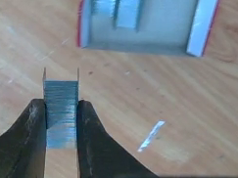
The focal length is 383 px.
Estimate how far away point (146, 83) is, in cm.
22.0
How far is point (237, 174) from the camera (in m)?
0.253
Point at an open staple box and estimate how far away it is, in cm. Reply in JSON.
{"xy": [160, 29], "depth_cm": 20.1}
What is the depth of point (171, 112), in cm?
22.9
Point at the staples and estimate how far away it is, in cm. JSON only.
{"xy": [61, 100], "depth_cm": 14.6}
